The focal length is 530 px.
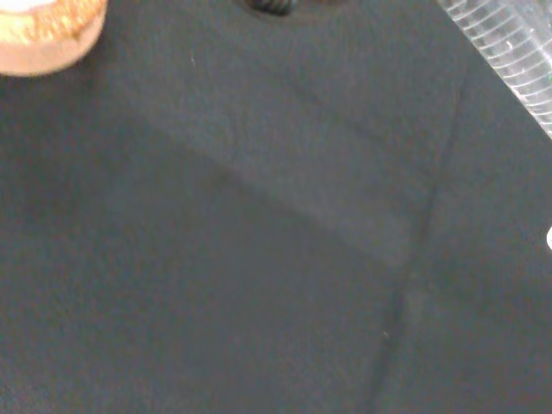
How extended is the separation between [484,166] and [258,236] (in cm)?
16.6

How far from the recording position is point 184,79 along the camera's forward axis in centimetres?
26.9

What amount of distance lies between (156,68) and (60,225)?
9.0cm

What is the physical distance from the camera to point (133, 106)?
0.256 m

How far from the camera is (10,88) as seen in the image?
0.770ft

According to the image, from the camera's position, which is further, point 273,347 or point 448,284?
point 448,284

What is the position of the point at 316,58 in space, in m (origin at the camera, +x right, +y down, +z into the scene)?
(0.022, -0.087, 0.305)

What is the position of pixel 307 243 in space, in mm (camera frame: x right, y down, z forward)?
(15, 19, 280)

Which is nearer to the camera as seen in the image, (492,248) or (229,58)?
(229,58)

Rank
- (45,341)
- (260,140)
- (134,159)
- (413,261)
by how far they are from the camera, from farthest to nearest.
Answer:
(413,261), (260,140), (134,159), (45,341)

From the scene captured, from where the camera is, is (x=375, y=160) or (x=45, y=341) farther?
(x=375, y=160)

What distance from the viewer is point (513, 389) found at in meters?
0.316

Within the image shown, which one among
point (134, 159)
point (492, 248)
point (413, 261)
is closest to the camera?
point (134, 159)

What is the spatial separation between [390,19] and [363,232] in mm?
139

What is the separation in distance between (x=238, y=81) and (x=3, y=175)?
4.83 inches

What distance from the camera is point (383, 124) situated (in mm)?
316

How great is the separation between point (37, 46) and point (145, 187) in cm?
7.5

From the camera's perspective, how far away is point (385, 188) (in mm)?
308

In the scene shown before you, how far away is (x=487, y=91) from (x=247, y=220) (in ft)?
0.650

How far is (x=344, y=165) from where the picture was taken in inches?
11.80

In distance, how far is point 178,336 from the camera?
9.59 inches

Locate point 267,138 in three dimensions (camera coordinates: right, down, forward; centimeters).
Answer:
(-0.6, -3.7, 28.3)

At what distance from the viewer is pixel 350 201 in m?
0.297
